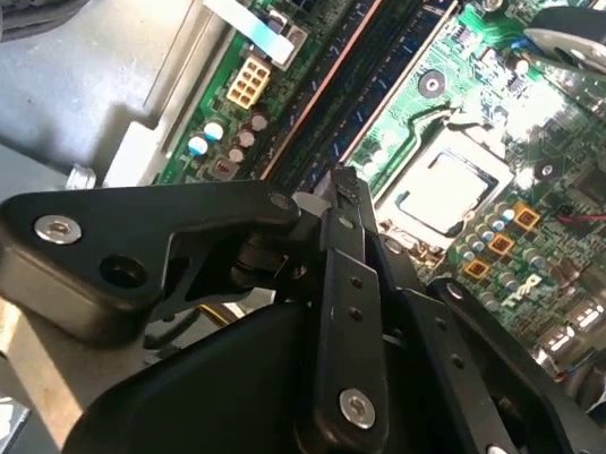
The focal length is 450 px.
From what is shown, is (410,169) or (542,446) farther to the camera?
(410,169)

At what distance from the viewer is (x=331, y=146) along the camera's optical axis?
7.37 inches

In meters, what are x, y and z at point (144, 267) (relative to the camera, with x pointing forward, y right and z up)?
(0.073, -0.025, -0.006)

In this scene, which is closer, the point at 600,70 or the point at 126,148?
the point at 600,70

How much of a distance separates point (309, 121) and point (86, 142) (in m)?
0.110

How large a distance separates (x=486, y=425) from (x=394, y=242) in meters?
0.065

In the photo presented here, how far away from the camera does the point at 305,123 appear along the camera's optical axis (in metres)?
0.189

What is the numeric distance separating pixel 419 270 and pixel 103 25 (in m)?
0.190

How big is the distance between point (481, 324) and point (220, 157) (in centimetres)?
13.3

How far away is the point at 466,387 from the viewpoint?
0.249 ft

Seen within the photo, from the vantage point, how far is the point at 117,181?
0.216 metres

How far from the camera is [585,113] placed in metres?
0.198

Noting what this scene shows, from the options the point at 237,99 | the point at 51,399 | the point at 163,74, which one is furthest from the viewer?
the point at 163,74

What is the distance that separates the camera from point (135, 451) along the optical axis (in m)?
0.053

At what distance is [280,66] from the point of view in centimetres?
17.6

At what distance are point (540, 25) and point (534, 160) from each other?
3.09 inches

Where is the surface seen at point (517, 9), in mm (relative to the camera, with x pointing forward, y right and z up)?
(174, 87, 88)

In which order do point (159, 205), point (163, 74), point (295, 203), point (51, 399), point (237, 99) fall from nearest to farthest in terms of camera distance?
1. point (51, 399)
2. point (159, 205)
3. point (295, 203)
4. point (237, 99)
5. point (163, 74)

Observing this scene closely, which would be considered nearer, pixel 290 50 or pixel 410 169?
pixel 290 50

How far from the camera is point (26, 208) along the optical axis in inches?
2.82

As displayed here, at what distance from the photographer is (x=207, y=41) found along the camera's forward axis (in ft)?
0.626

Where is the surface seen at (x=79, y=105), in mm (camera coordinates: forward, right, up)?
(209, -103, 56)

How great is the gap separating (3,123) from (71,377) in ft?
0.648
